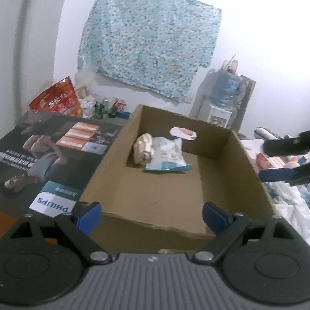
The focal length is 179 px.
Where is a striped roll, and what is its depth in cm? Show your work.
Pixel: (143, 149)
Endpoints: (132, 149), (153, 149)
Span in the image = 153 − 132 = 21 px
True span ≈ 5.1 cm
Depth = focal length × true span ÷ span in the image = 179 × 5.1 ÷ 21 = 43.5 cm
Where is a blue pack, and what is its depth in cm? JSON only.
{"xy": [168, 155], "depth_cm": 45.9}
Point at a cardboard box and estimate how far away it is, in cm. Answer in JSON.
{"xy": [167, 191], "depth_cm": 39.0}
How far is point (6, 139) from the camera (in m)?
0.474
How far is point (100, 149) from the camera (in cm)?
55.5
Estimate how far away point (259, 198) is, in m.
0.284
